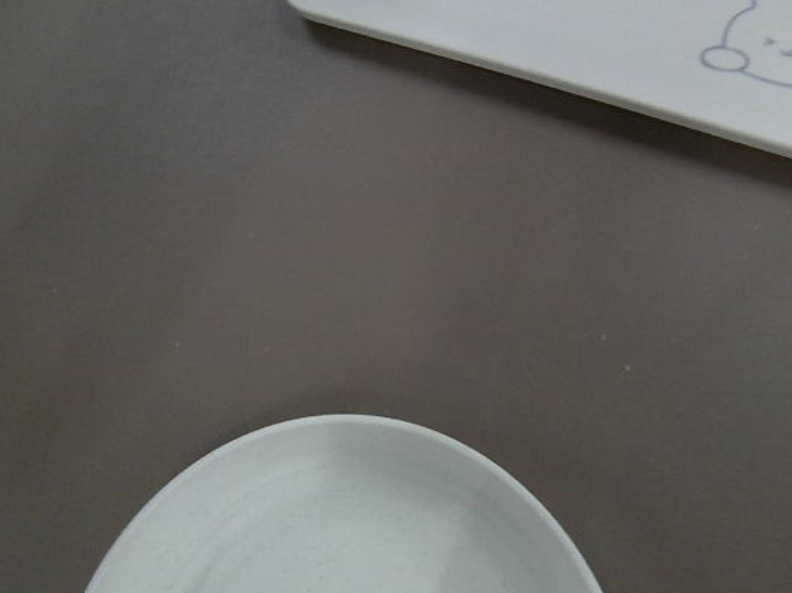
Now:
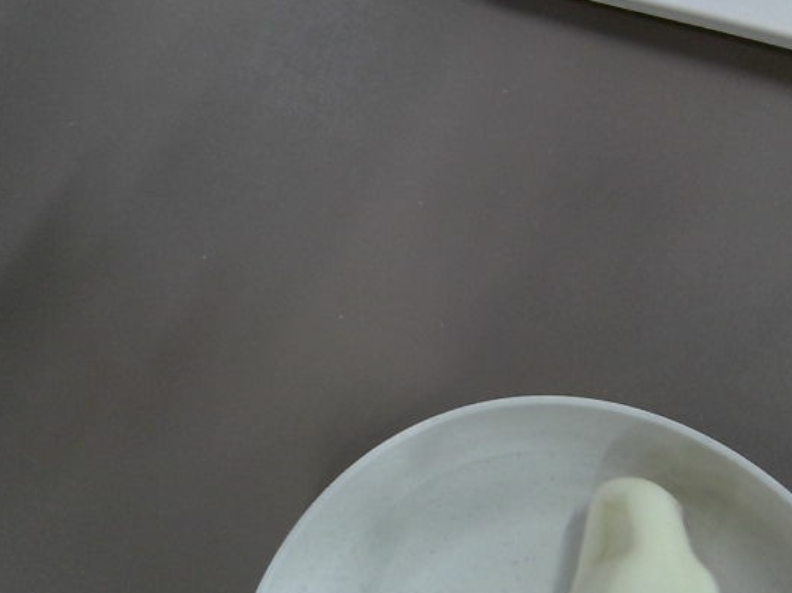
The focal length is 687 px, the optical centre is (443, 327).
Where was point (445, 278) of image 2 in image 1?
[273, 306]
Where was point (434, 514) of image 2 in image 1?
[248, 525]
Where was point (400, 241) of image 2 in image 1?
[234, 272]
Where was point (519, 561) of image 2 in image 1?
[323, 562]
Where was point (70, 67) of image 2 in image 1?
out of view
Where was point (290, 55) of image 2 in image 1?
[141, 96]
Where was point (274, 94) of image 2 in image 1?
[124, 133]
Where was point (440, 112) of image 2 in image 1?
[274, 149]
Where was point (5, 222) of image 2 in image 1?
out of view
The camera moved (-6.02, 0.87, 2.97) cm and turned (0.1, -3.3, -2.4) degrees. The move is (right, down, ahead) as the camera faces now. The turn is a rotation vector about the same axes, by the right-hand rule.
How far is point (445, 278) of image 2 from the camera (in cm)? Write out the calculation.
In image 1: (273, 306)
Lens distortion: small
Corrected for the turn = (273, 306) rotated by (-0.1, 3.3, 2.4) degrees = (315, 301)
Shift in x = 315 - 445 = -130 px
Pixels from centre = 315 - 443 = -128 px
Depth = (focal length * move right - pixels from centre * move ahead) / shift = (687 * (-6.02) - (-128) * 2.97) / (-130) = (-4135.74 - (-380.16)) / (-130) = -3755.58 / (-130) = 28.9 cm
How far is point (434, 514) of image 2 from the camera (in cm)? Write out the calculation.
In image 1: (248, 525)
Lens distortion: small
Corrected for the turn = (248, 525) rotated by (-0.1, 3.3, 2.4) degrees = (282, 516)
Shift in x = 282 - 434 = -152 px
Pixels from centre = 282 - 443 = -161 px
Depth = (focal length * move right - pixels from centre * move ahead) / shift = (687 * (-6.02) - (-161) * 2.97) / (-152) = (-4135.74 - (-478.17)) / (-152) = -3657.57 / (-152) = 24.1 cm
